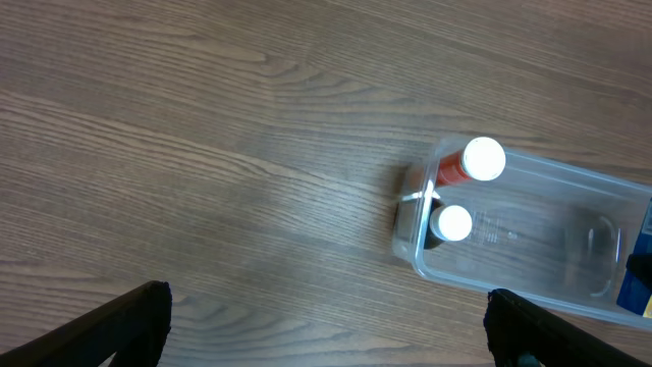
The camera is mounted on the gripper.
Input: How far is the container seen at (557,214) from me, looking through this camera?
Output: approximately 41.6 cm
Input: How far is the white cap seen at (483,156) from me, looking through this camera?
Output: approximately 25.7 cm
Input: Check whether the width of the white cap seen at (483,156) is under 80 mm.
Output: yes
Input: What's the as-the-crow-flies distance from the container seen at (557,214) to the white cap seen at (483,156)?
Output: approximately 24.1 cm
